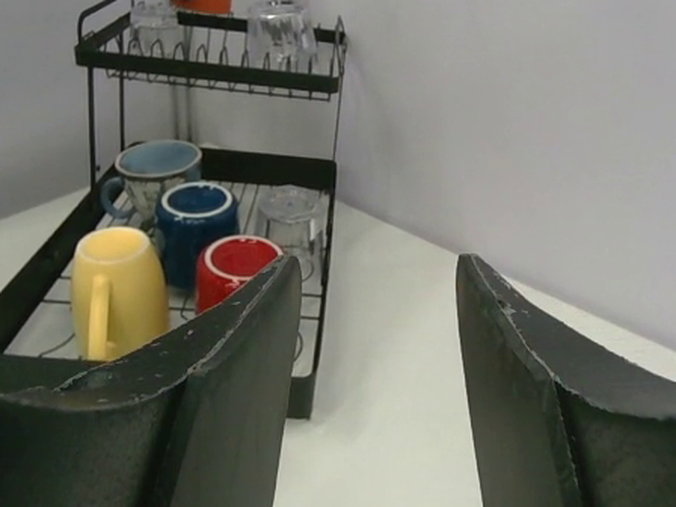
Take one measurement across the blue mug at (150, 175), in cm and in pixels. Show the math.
Actual span: about 12.2 cm
Edges: (111, 215), (184, 142)
Apparent span = sqrt((184 - 111)^2 + (215 - 142)^2) = 103 px
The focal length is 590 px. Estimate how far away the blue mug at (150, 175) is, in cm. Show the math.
Depth = focal length * actual span / apparent span = 590 * 12.2 / 103 = 69.9 cm
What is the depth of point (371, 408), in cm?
54.2
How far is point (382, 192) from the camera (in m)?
0.82
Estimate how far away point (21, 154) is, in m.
0.79
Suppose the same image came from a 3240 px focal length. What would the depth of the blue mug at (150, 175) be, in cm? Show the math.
Depth = focal length * actual span / apparent span = 3240 * 12.2 / 103 = 383.8 cm
